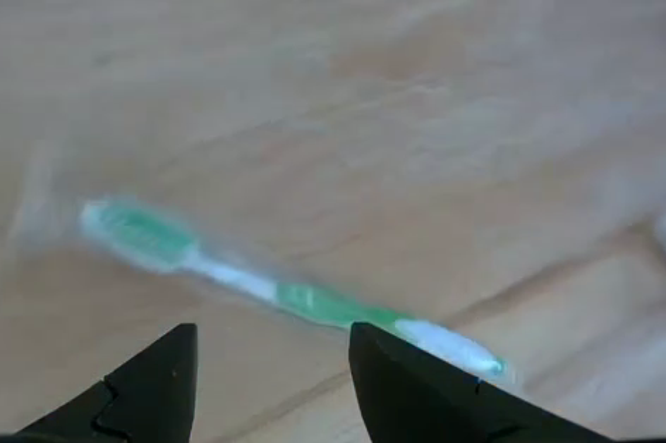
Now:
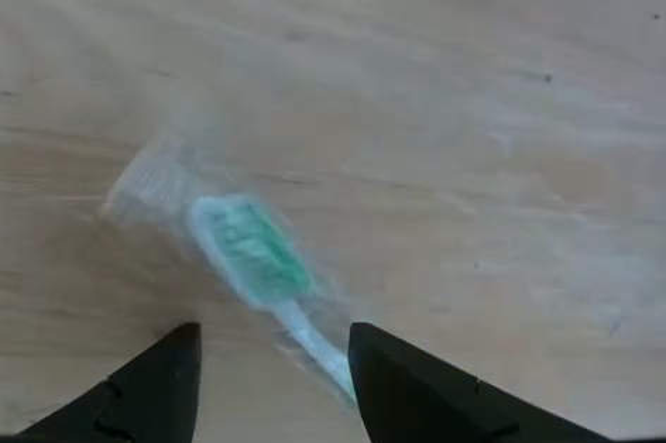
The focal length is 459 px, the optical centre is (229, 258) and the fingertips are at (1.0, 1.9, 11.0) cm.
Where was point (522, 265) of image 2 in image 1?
[388, 147]
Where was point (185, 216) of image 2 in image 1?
[79, 226]
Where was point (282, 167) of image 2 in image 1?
[147, 157]
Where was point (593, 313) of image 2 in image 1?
[471, 160]
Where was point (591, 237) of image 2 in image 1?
[436, 101]
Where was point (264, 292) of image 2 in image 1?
[168, 256]
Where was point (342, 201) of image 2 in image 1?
[206, 162]
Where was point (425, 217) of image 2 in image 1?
[284, 145]
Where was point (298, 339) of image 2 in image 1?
[217, 280]
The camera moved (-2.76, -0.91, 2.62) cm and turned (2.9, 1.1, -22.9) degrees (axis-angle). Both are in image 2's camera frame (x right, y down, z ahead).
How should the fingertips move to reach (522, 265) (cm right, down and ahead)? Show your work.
Same point in image 1: (388, 147)
Lens distortion: small
With the camera's turn undone = (388, 147) rotated by (-2.9, -1.1, 22.9) degrees = (403, 239)
Shift in x = 403 - 522 = -119 px
Pixels from centre = 403 - 229 = 174 px
Depth = (focal length · move right - pixels from centre · move ahead) / shift = (459 · (-2.76) - 174 · 2.62) / (-119) = (-1266.84 - 455.88) / (-119) = -1722.72 / (-119) = 14.5 cm
Right of the camera = (x - centre x) · depth / focal length = (522 - 229) · 14.5 / 459 = 9.3 cm
Down from the camera = (y - centre y) · depth / focal length = (265 - 258) · 14.5 / 459 = 0.2 cm
Offset = (right, down, depth) - fingertips = (9.3, 0.2, 14.5) - (1.0, 1.9, 11.0) = (8.3, -1.7, 3.5) cm
Would closing now pinch that exact spot? no
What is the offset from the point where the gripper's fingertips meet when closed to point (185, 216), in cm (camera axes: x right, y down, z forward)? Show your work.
Same point in image 1: (79, 226)
Lens distortion: small
With the camera's turn undone = (79, 226) rotated by (-2.9, -1.1, 22.9) degrees = (90, 191)
Shift in x = 90 - 185 = -95 px
Pixels from centre = 90 - 229 = -139 px
Depth = (focal length · move right - pixels from centre · move ahead) / shift = (459 · (-2.76) - (-139) · 2.62) / (-95) = (-1266.84 - (-364.18)) / (-95) = -902.66 / (-95) = 9.5 cm
Right of the camera = (x - centre x) · depth / focal length = (185 - 229) · 9.5 / 459 = -0.9 cm
Down from the camera = (y - centre y) · depth / focal length = (216 - 258) · 9.5 / 459 = -0.9 cm
Offset = (right, down, depth) - fingertips = (-0.9, -0.9, 9.5) - (1.0, 1.9, 11.0) = (-1.9, -2.8, -1.5) cm
Would closing now pinch that exact spot? no
